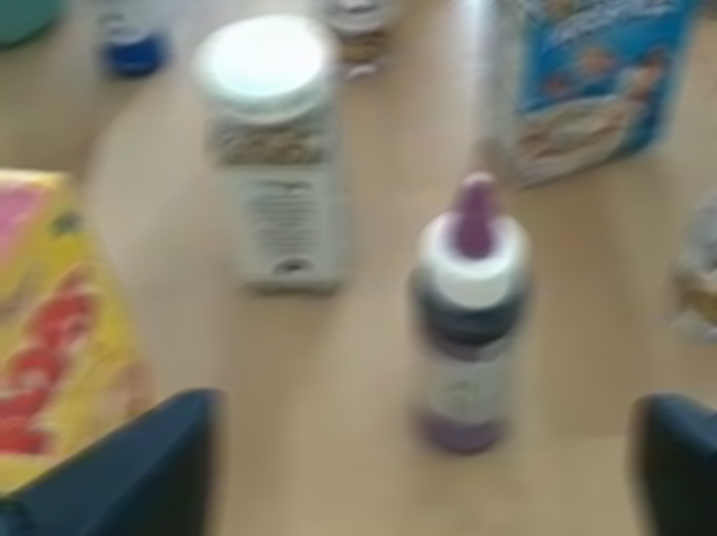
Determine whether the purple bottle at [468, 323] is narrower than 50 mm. Yes
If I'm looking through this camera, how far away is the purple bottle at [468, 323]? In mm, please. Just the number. 268
